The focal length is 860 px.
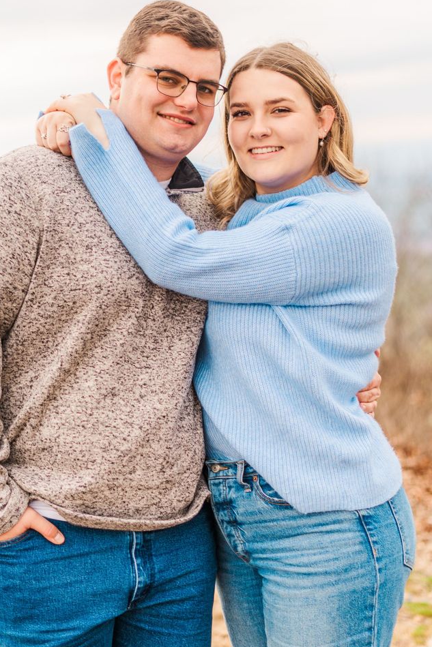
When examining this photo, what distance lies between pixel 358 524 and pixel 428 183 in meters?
25.5

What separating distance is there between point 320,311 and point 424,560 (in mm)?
4784

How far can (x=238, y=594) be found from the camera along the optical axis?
252 centimetres

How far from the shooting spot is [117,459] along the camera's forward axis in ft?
7.41

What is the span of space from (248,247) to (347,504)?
28.3 inches

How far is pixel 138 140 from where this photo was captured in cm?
244

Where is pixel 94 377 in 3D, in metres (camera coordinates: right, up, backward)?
(-0.32, -0.14, -2.25)

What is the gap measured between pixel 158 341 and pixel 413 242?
83.5ft

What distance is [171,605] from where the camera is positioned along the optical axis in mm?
2442

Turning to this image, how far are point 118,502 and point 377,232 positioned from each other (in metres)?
1.01

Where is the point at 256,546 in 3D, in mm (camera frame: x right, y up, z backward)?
(110, -602, -2361)

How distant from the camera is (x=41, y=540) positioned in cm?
226

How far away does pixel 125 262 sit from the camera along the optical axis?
2.27 metres

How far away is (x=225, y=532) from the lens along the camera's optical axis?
8.01ft

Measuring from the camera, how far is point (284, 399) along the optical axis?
2265mm

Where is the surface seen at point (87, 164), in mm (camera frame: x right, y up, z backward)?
(-348, 429, -2301)

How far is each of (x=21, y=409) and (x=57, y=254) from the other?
420 mm

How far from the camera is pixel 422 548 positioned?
6889 mm
